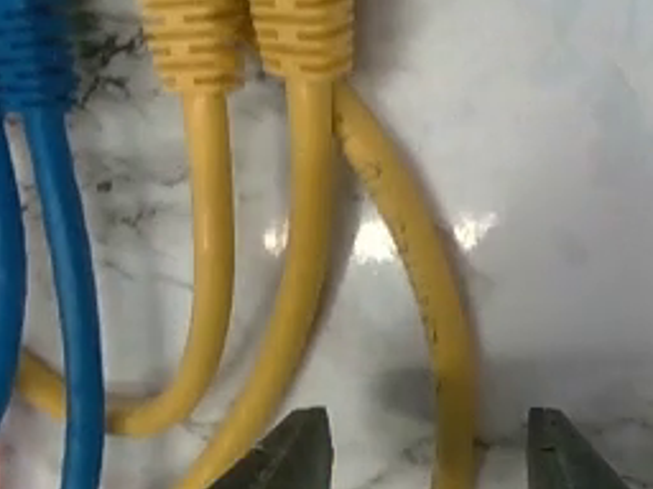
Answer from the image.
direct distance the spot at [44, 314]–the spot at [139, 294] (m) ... 0.023
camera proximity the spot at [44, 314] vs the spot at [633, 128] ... spot at [633, 128]
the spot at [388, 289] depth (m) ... 0.153
